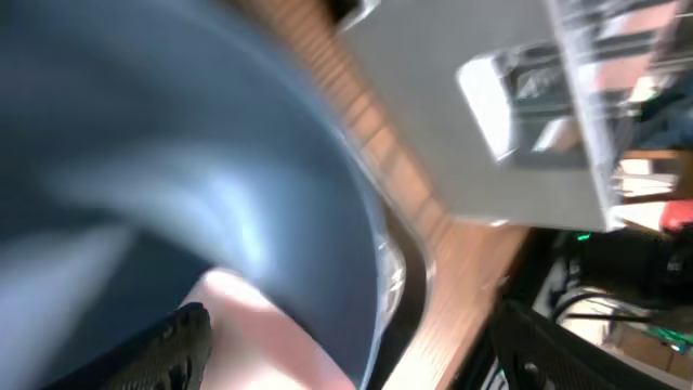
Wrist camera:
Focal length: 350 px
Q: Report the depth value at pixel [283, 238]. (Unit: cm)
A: 16.1
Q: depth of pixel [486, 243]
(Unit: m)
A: 0.289
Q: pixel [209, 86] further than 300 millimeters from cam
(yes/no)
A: No
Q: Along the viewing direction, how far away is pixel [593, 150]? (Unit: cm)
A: 14.5
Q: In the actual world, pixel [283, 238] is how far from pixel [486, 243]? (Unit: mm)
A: 193
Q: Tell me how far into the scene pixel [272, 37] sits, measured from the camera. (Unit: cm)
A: 15.8
